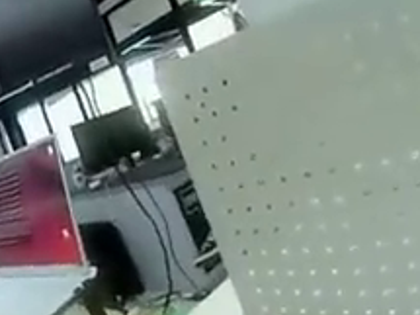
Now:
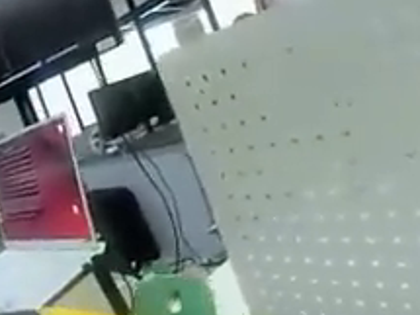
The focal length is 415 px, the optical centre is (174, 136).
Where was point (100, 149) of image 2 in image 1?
[83, 184]
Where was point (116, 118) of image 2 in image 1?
[98, 153]
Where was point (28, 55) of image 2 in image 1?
[19, 75]
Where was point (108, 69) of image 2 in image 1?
[90, 103]
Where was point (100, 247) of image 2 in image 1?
[92, 272]
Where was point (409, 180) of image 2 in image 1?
[410, 181]
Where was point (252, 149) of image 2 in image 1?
[251, 160]
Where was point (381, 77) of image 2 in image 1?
[380, 79]
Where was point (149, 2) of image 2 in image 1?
[130, 39]
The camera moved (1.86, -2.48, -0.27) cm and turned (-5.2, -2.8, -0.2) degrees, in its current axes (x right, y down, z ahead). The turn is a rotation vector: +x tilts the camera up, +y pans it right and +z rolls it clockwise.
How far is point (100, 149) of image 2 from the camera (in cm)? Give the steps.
In image 1: (83, 184)
Lens distortion: small
Without the rotation = (83, 184) rotated by (5.2, 2.8, 0.2) degrees = (104, 146)
Disparity in x = 104 - 100 = 4 px, too small to triangulate
Depth ~ 319.4 cm
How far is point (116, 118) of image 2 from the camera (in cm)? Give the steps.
In image 1: (98, 153)
Lens distortion: small
Without the rotation = (98, 153) rotated by (5.2, 2.8, 0.2) degrees = (119, 115)
Disparity in x = 119 - 116 = 3 px, too small to triangulate
Depth ~ 304.4 cm
